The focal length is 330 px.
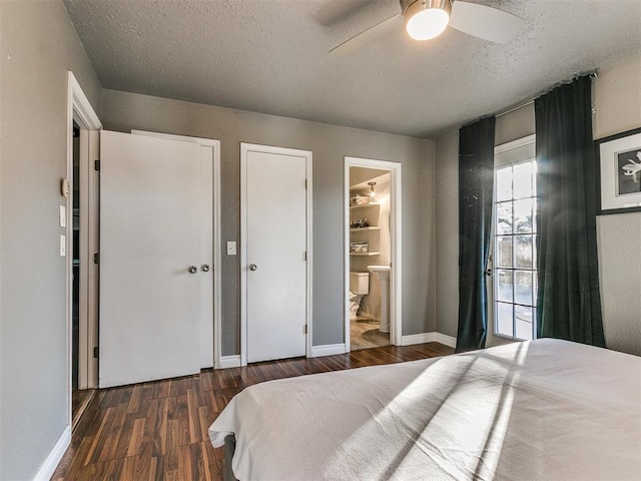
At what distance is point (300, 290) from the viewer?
3.35 meters

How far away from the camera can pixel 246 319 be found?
10.2ft

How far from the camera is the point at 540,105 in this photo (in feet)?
9.04

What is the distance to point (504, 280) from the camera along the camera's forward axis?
320 cm

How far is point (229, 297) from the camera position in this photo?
10.1 ft

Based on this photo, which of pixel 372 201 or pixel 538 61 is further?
pixel 372 201

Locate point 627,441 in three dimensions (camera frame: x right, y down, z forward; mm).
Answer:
(812, 531, 872)

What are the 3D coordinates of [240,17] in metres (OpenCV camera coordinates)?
(-0.45, -1.26, 1.87)

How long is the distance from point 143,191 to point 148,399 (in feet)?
5.21

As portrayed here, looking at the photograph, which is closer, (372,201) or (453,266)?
(453,266)

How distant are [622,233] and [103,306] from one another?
3.80m

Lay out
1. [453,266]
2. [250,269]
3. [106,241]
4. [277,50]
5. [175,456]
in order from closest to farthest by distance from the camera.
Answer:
1. [175,456]
2. [277,50]
3. [106,241]
4. [250,269]
5. [453,266]

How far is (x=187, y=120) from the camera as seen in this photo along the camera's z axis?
2963 millimetres

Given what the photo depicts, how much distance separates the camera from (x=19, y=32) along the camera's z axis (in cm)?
132

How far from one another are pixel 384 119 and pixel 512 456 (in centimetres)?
311

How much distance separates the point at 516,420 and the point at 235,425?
2.94ft

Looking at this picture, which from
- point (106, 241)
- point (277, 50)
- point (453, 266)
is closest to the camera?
point (277, 50)

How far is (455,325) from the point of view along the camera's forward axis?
3684 millimetres

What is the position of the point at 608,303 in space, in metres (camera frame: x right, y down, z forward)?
(2.03, 0.44, 2.32)

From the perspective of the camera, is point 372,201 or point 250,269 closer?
point 250,269

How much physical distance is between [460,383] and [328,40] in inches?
80.4

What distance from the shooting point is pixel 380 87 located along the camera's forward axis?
2688 millimetres

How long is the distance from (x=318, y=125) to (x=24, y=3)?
7.97 ft
